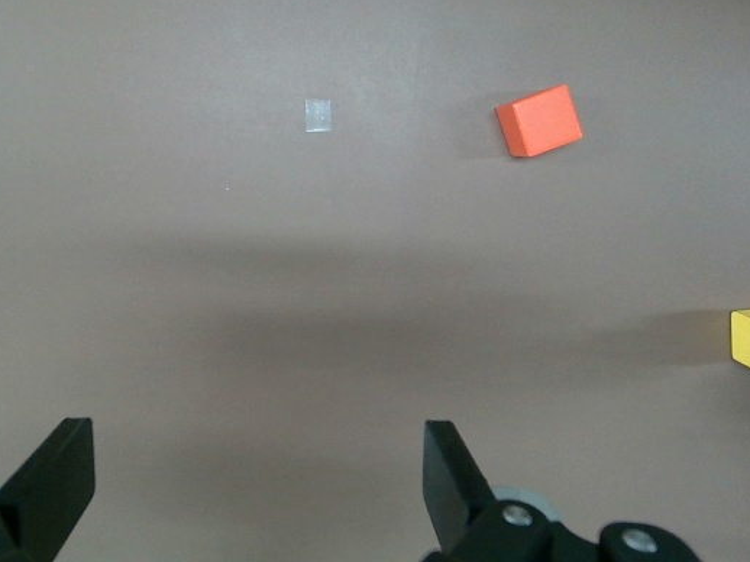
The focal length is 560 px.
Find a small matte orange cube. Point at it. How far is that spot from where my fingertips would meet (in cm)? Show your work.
Where the fingertips would meet: at (260, 432), depth ≈ 16.4 cm
Small matte orange cube: at (540, 123), depth ≈ 48.2 cm
Ahead = object depth − fingertip depth = 48.2 − 16.4 = 31.8 cm
Right of the fingertips ≈ 22.2 cm
Down from the fingertips ≈ -14.6 cm
Straight-line distance = √(ahead² + right² + down²) = √(31.8² + 22.2² + (-14.6)²) = 41.4 cm
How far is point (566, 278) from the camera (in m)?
0.55
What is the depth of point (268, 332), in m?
0.57
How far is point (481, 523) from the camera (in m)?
0.10
